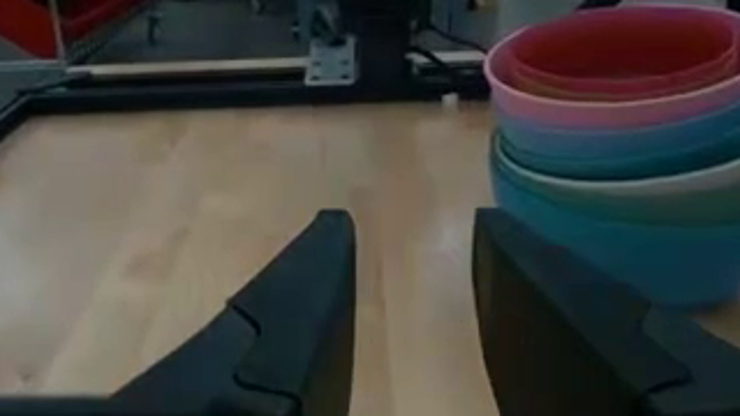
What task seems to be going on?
The gripper may be about to handle the stacked bowls, though it isn't holding anything yet.
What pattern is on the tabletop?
Light wood grain
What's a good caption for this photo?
An open gripper reaches over a wooden table beside a stack of colorful bowls.
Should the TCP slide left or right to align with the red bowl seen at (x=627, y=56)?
right
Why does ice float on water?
Ice floats because it is less dense than liquid water.
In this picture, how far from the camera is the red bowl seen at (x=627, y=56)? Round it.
0.47 m
